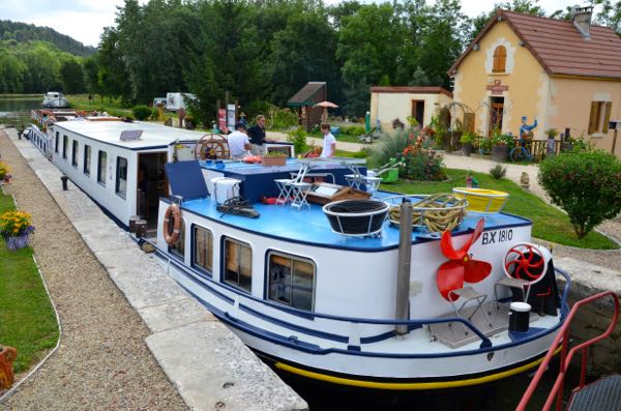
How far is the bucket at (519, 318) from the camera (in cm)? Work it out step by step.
Endpoints: (519, 301), (519, 332)
Actual span ≈ 33.7 cm
Span in pixels = 332 - 301 = 31 px
Focal length ≈ 560 px
Depth = focal length · actual span / span in pixels = 560 · 33.7 / 31 = 608.8 cm
